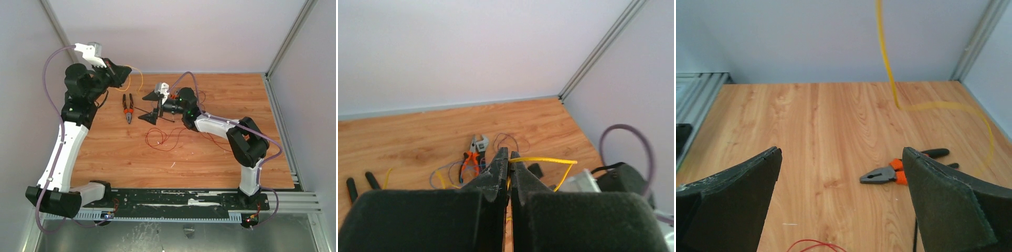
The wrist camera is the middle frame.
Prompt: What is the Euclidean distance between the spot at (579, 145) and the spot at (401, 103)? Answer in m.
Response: 0.677 m

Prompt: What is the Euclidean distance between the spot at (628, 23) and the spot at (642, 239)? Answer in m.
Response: 0.942 m

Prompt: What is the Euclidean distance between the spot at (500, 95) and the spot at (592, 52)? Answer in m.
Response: 0.439 m

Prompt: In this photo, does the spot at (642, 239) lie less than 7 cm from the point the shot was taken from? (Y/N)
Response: Y

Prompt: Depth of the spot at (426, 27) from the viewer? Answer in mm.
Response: 462 mm

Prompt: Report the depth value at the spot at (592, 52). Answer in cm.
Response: 86.9 cm

